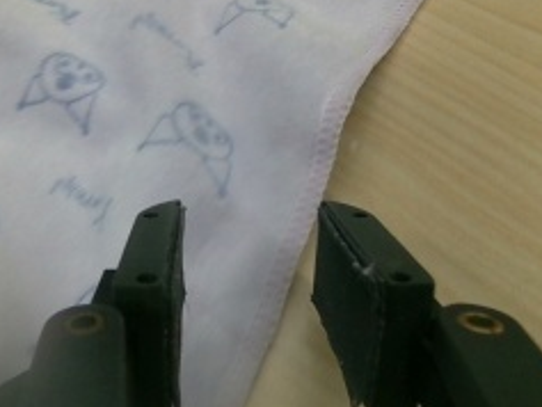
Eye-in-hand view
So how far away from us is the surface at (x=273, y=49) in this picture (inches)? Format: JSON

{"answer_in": 6.1}

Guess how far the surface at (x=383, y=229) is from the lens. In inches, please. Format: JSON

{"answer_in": 3.5}

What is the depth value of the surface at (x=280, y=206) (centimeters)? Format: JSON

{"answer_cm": 12.7}

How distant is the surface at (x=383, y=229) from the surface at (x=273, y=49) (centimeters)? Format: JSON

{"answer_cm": 8.6}

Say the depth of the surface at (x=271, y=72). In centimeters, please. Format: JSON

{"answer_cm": 15.0}

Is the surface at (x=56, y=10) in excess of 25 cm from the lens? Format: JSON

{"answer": false}

